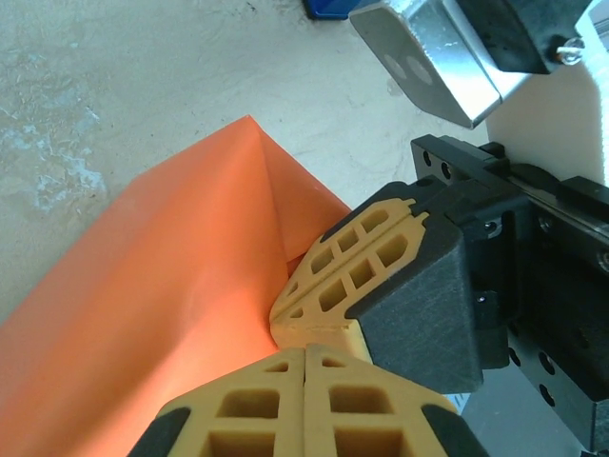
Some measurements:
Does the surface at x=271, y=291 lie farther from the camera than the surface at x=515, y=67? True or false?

True

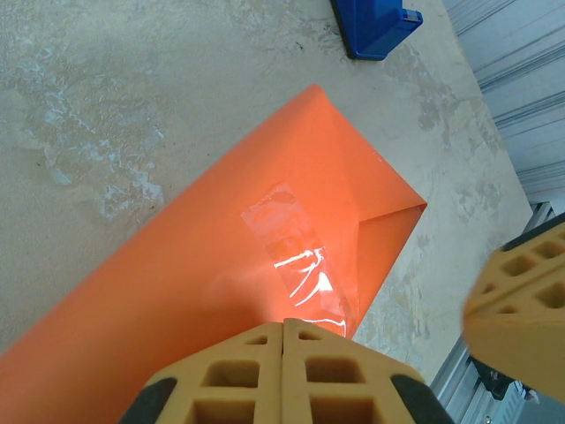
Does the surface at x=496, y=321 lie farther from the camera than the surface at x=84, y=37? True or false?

False

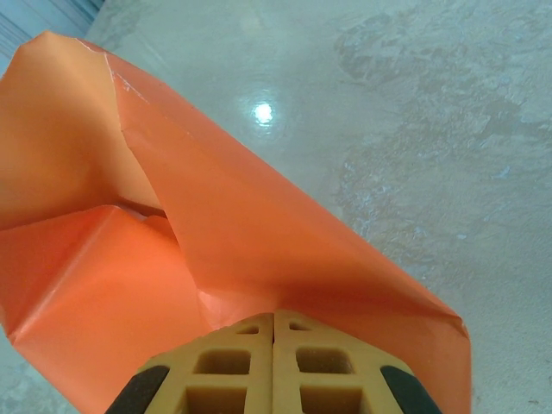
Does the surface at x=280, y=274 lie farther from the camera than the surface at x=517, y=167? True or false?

False

